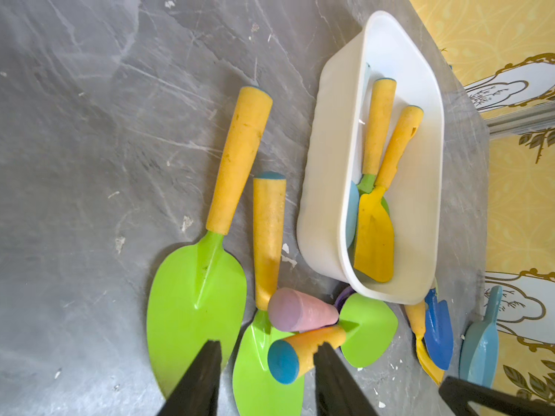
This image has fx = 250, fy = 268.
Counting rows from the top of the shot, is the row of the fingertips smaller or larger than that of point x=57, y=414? smaller
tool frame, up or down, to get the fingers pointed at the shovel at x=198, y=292 down
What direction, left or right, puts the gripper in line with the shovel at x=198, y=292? left
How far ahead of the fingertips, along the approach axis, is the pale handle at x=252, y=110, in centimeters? 12.3 centimeters
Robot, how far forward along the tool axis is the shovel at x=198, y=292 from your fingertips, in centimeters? 7.7 centimeters
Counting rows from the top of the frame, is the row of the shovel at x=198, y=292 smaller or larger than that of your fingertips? smaller
